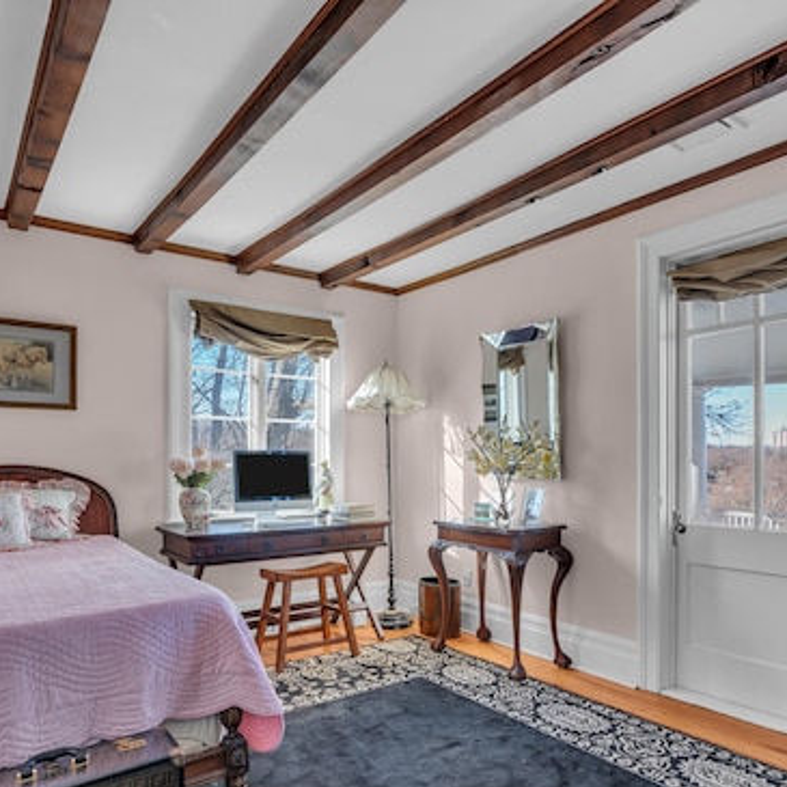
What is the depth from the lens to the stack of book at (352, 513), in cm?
446.9
